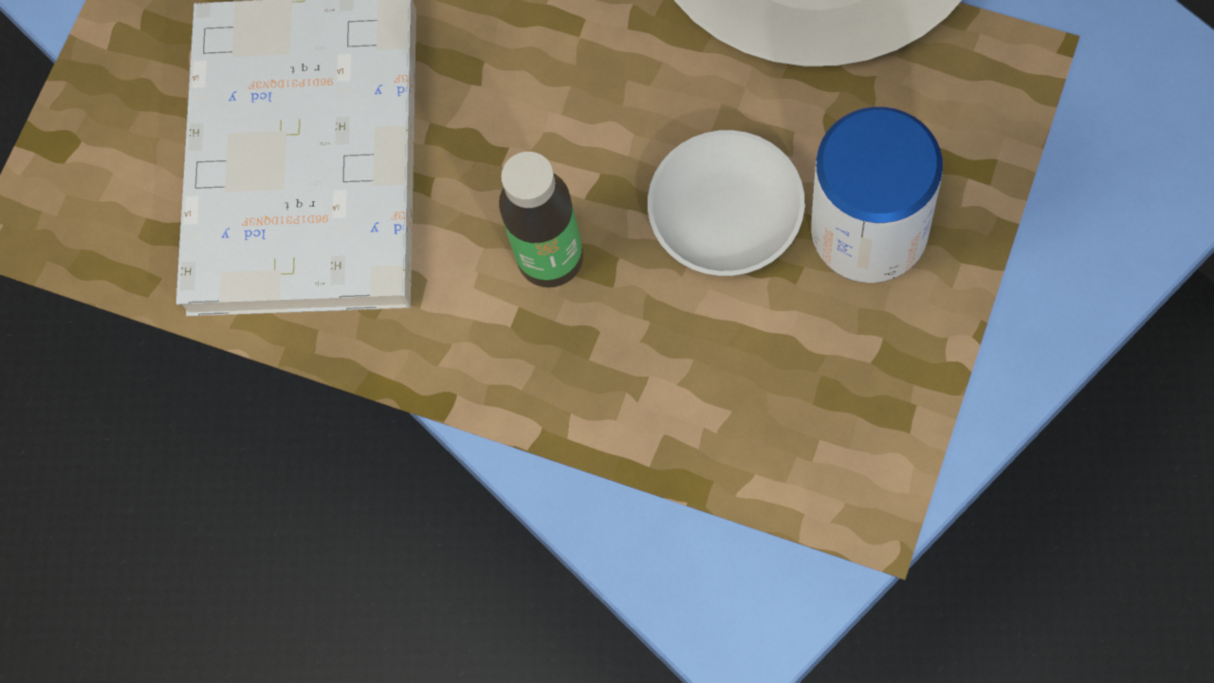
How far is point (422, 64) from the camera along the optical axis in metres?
1.302

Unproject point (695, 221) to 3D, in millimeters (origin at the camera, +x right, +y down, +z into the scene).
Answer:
(57, -77, 1247)

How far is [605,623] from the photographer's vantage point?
1837mm

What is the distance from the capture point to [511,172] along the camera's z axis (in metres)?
1.128

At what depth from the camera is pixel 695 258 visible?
48.51 inches

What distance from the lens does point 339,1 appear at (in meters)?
1.294

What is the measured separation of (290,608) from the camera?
1864mm

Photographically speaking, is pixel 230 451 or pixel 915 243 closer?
pixel 915 243

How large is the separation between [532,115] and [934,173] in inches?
11.36

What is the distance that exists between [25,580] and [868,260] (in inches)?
41.31

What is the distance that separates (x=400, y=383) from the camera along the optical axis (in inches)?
48.49

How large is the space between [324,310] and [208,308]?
0.246 ft

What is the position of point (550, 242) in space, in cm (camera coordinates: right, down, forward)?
(-3.4, -6.0, 117.3)

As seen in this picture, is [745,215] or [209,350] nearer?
[745,215]

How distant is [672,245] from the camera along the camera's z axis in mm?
1232

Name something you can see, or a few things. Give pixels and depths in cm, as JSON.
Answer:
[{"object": "book", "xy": [299, 157], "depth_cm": 126.0}, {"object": "bowl", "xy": [726, 202], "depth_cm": 125.0}]

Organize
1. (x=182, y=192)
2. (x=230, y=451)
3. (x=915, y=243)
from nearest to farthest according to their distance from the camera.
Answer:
(x=915, y=243)
(x=182, y=192)
(x=230, y=451)

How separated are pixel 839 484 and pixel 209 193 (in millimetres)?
445
